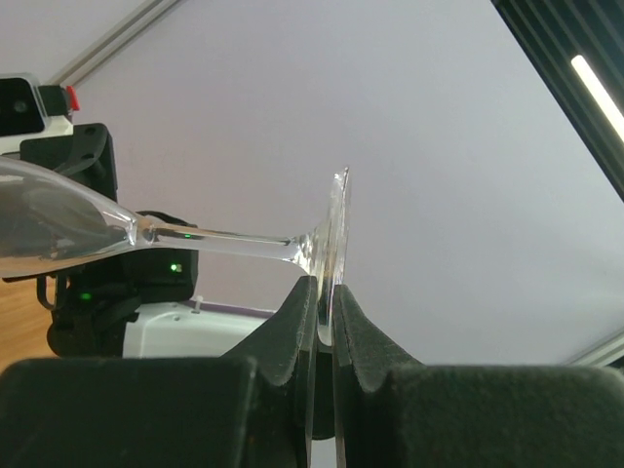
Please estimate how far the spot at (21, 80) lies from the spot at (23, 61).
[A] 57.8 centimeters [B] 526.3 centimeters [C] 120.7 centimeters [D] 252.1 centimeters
A
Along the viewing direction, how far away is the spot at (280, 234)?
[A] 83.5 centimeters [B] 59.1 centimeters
A
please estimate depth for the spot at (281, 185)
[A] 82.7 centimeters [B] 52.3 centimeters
A
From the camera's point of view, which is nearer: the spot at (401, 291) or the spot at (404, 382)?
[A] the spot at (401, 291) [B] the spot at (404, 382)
B
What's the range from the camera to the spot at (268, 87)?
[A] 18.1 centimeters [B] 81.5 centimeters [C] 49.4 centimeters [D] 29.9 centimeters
B
